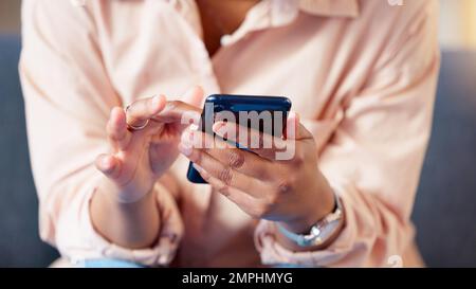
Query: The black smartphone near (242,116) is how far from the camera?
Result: 695 mm
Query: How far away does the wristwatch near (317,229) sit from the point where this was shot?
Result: 828 mm
